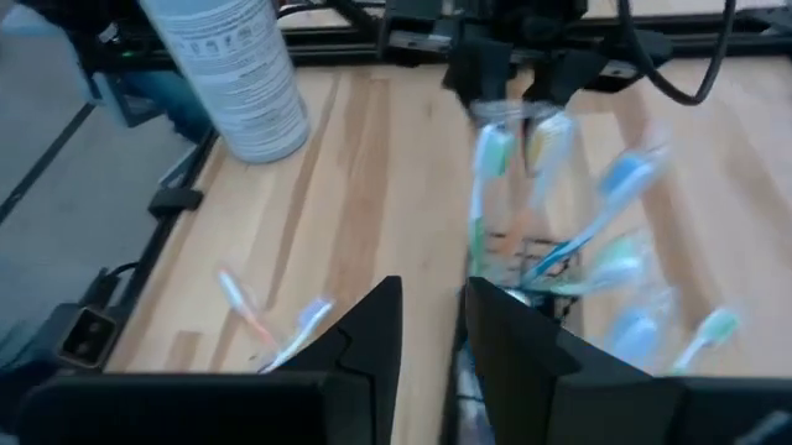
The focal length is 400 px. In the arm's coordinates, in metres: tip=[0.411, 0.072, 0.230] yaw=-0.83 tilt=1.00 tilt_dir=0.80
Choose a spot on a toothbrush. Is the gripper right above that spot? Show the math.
Toothbrush: pixel (715, 329)
Where the gripper would land: (439, 438)
Error right in the image: about 0.226 m
Error up in the image: about 0.075 m
Image right, in the arm's axes = (cos(yaw), sin(yaw)) = (cos(-0.83), sin(-0.83)) = (0.675, -0.738)
Image up, in the arm's axes = (-sin(yaw), cos(yaw)) = (0.738, 0.675)
Move = error right * image right + error up * image up = 0.226 * (0.675, -0.738) + 0.075 * (0.738, 0.675) = (0.208, -0.116) m
Target = tip + move = (0.411, 0.072) + (0.208, -0.116) = (0.619, -0.044) m
Distance to move = sqrt(0.208^2 + (-0.116)^2) = 0.238 m
Lined up (within 0.02 m)? 0.238 >= 0.02, so no
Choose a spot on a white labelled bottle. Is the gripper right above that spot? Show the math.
White labelled bottle: pixel (220, 36)
Where the gripper would land: (439, 438)
Error right in the image: about -0.178 m
Error up in the image: about 0.297 m
Image right, in the arm's axes = (cos(yaw), sin(yaw)) = (cos(-0.83), sin(-0.83)) = (0.675, -0.738)
Image up, in the arm's axes = (-sin(yaw), cos(yaw)) = (0.738, 0.675)
Move = error right * image right + error up * image up = -0.178 * (0.675, -0.738) + 0.297 * (0.738, 0.675) = (0.099, 0.332) m
Target = tip + move = (0.411, 0.072) + (0.099, 0.332) = (0.510, 0.404) m
Distance to move = sqrt(0.099^2 + 0.332^2) = 0.346 m
Lined up (within 0.02 m)? 0.346 >= 0.02, so no
